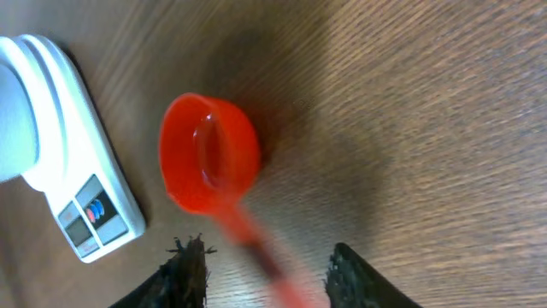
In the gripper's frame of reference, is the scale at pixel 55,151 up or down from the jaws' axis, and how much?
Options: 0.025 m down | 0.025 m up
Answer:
0.025 m down
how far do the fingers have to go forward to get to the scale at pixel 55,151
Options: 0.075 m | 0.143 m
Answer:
0.143 m
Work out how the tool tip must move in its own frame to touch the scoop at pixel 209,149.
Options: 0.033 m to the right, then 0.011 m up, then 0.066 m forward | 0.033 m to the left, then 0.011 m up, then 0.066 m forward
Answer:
0.033 m to the left, then 0.011 m up, then 0.066 m forward
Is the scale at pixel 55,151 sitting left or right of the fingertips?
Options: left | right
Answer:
left
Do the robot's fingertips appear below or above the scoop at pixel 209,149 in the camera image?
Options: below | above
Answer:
below
